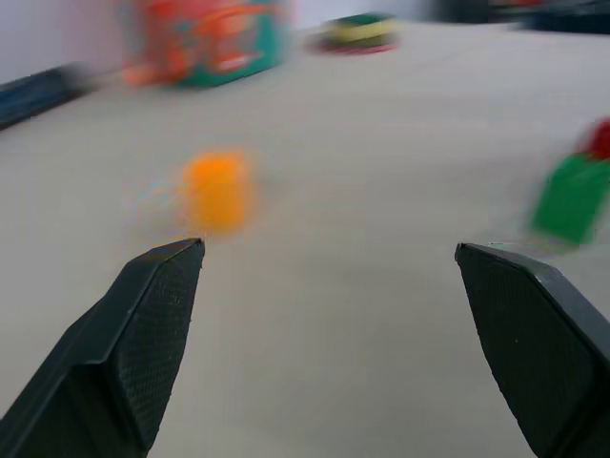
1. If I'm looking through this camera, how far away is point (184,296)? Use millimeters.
85 mm
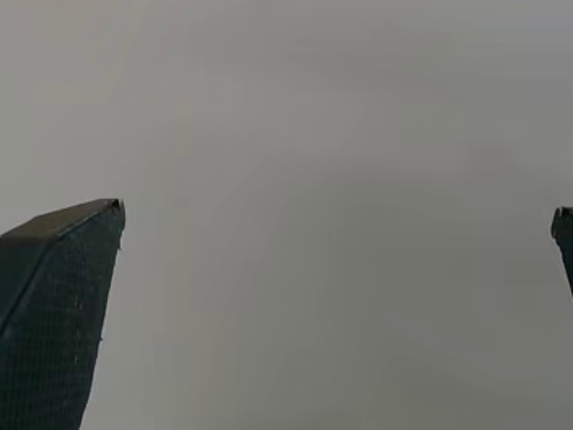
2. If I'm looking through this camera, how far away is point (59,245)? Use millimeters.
74 mm
